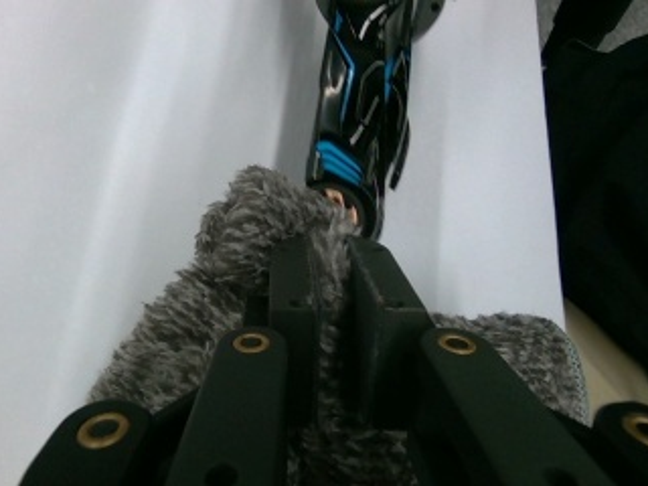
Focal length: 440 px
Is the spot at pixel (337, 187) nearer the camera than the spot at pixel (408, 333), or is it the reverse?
the spot at pixel (408, 333)
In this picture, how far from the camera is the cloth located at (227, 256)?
~9.5 cm
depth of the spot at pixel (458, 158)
~21.1 cm
